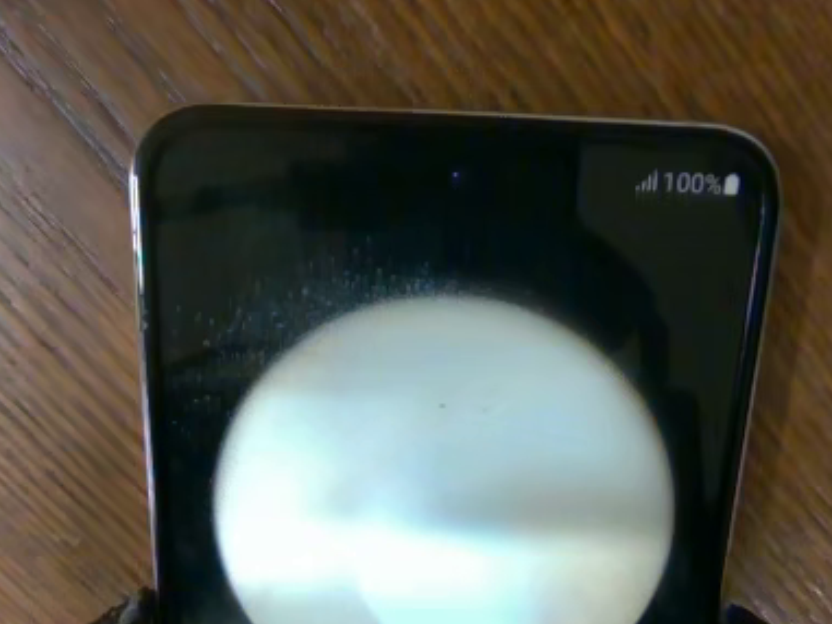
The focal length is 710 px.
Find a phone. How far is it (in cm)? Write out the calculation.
Location: (571, 230)
Endpoints: (147, 443), (743, 443)
Size in pixels = 743 - 147 = 596 px
True size ≈ 7.4 cm
Distance = focal length * true size / size in pixels = 710 * 7.4 / 596 = 8.8 cm
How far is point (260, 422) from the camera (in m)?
0.08
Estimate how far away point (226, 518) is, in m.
0.09
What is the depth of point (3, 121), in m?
0.09
